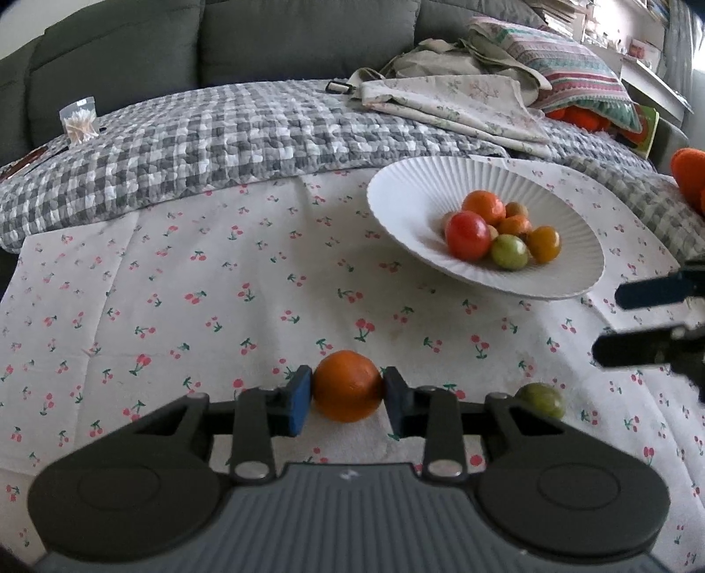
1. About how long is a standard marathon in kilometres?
About 42 kilometres
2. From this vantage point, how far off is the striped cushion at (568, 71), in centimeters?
45.0
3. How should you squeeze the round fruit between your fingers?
Gently, so it doesn't bruise.
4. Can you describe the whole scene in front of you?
A black gripper is closed around a round orange fruit above a table with a cherry-patterned cloth. A white plate holding several small, colourful fruits or vegetables sits farther back. Behind it is a dark grey sofa with a checked quilt, some fabric and a striped cushion.
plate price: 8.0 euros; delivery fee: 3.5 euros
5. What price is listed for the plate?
8.0 euros
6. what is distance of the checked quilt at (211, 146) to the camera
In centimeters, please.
32.9
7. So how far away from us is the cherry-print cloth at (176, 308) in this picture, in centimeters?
22.0
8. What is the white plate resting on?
The white plate is on the cherry-patterned tablecloth.
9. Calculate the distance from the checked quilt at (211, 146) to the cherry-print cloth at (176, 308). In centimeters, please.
21.5
